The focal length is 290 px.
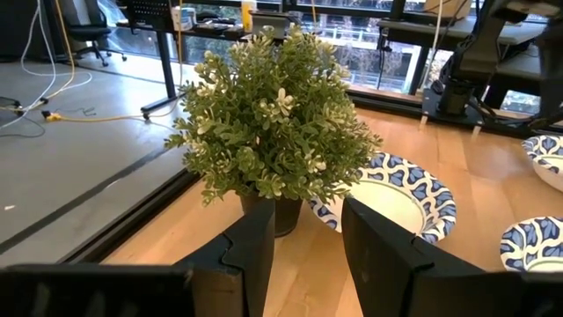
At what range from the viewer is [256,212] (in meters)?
0.09

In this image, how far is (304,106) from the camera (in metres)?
0.25

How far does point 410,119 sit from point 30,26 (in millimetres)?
4232

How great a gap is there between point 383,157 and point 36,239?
1.64m

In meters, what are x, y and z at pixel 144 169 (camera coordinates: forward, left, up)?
(1.848, 0.908, -0.054)

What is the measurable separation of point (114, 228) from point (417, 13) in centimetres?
119.6

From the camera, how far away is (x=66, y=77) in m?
3.22

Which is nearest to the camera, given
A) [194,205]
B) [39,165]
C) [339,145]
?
[339,145]

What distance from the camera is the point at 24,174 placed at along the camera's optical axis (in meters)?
1.74

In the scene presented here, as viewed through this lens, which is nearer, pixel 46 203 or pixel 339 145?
pixel 339 145

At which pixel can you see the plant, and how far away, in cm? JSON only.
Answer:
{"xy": [277, 132], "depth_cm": 23.1}

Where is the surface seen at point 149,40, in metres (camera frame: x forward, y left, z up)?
(3.578, 1.699, 1.522)

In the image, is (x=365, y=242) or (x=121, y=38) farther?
(x=121, y=38)

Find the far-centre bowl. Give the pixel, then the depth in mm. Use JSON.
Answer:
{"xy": [400, 190], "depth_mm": 424}

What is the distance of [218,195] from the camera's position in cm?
22.9

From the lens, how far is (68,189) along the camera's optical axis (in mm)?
1644

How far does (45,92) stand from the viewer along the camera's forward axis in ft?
9.10

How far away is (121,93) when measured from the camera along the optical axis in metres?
2.92

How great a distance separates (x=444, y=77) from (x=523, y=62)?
0.32m
